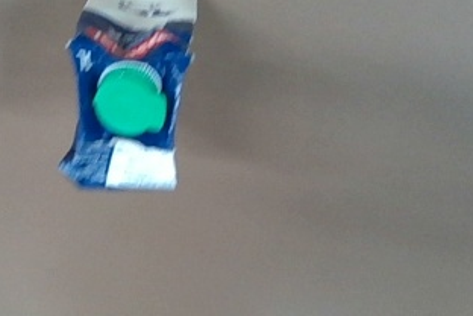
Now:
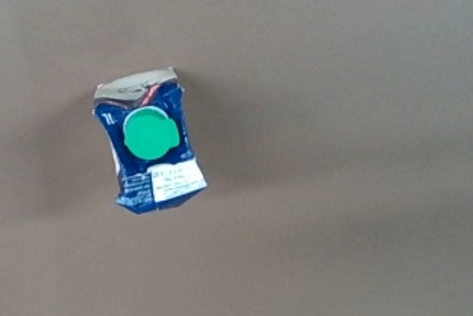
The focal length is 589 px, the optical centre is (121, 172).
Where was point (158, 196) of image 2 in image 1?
[112, 178]
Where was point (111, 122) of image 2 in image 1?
[86, 66]
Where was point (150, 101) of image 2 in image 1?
[147, 54]
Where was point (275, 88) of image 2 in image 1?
[305, 60]
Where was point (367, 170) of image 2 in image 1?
[363, 185]
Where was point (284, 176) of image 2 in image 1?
[272, 159]
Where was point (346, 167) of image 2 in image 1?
[342, 174]
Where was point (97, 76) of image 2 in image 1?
out of view
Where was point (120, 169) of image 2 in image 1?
[77, 129]
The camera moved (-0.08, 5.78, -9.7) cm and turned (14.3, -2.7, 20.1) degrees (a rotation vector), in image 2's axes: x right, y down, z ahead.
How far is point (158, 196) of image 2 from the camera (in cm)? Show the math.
Match in image 1: (112, 178)
Lens distortion: small
Without the rotation = (112, 178) rotated by (-14.3, 2.7, -20.1) degrees = (168, 323)
Shift in y = 323 - 196 = 127 px
Pixels from centre = 323 - 172 = 151 px
Depth = (focal length * move down - pixels from centre * move ahead) / shift = (589 * 5.78 - 151 * (-9.7)) / 127 = (3404.42 - (-1464.7)) / 127 = 4869.12 / 127 = 38.3 cm
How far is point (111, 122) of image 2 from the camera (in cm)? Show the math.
Match in image 1: (86, 66)
Lens distortion: small
Without the rotation = (86, 66) rotated by (-14.3, 2.7, -20.1) degrees = (105, 225)
Shift in y = 225 - 122 = 103 px
Pixels from centre = 225 - 172 = 53 px
Depth = (focal length * move down - pixels from centre * move ahead) / shift = (589 * 5.78 - 53 * (-9.7)) / 103 = (3404.42 - (-514.1)) / 103 = 3918.52 / 103 = 38.0 cm
